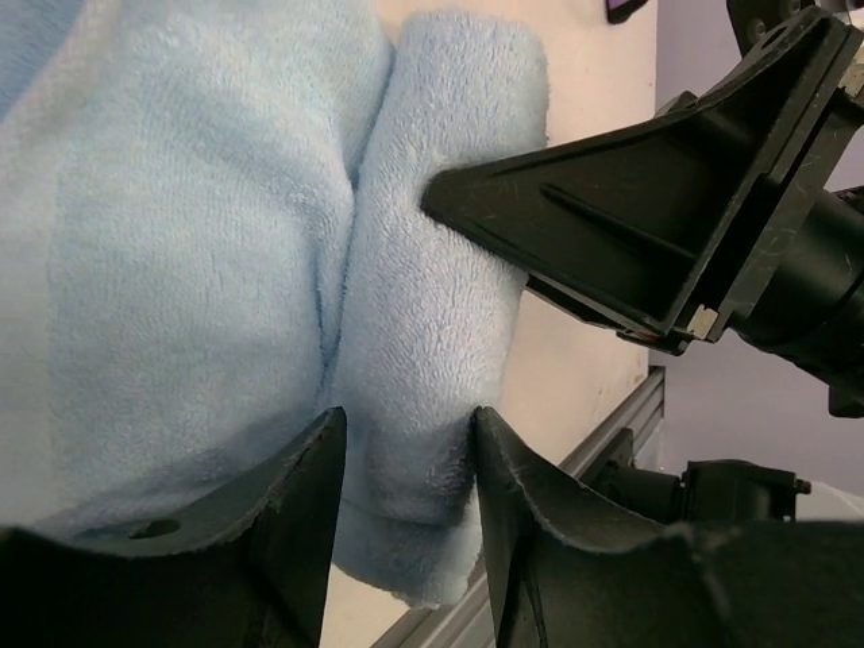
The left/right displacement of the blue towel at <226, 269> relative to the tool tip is 1.5 inches left.
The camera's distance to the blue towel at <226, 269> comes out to 4.9 inches.
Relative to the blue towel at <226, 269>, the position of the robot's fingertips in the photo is lower.
